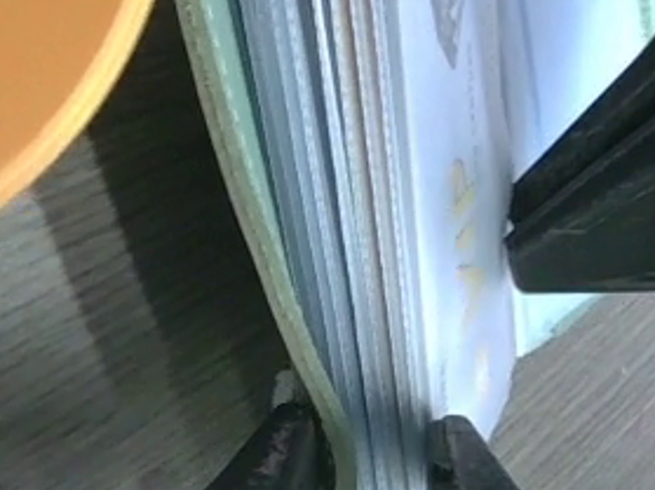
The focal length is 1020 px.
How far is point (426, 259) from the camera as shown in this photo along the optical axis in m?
0.144

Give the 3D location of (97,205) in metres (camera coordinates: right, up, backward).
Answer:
(-0.031, 0.005, -0.138)

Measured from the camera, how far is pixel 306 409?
0.145 m

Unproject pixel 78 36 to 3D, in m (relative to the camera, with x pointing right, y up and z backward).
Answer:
(-0.020, 0.017, -0.086)

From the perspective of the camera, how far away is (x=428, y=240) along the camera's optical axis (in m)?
0.144

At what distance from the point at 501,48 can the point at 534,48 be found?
2.4 cm

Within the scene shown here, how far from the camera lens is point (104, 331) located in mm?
141

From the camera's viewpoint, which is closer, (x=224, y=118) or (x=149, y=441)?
(x=224, y=118)

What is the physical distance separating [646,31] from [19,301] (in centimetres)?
16.4

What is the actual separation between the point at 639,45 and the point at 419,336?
0.389ft

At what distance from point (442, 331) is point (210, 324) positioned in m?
0.035

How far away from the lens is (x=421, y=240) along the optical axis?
14.3cm

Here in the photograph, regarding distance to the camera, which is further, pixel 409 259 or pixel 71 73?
pixel 409 259

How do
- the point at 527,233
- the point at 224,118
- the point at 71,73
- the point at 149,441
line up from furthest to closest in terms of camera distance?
1. the point at 527,233
2. the point at 149,441
3. the point at 224,118
4. the point at 71,73

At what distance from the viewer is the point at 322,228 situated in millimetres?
134

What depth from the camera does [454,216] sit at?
0.153m

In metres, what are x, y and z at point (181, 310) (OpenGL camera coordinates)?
(-0.021, -0.010, -0.152)

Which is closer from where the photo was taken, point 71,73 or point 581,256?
point 71,73

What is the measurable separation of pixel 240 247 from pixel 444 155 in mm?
35

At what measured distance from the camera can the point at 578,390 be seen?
252mm

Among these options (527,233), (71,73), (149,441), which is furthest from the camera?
(527,233)

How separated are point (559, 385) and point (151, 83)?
0.467 feet

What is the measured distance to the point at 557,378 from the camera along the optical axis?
0.797 feet
